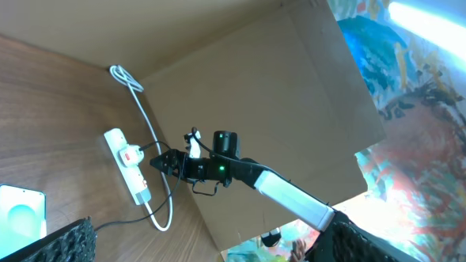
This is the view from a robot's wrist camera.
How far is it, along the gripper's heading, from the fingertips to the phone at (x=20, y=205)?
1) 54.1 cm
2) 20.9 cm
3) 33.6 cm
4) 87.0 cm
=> 2
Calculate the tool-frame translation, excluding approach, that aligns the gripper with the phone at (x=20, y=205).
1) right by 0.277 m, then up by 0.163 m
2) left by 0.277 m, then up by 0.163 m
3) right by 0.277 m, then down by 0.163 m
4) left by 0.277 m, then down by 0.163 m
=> 4
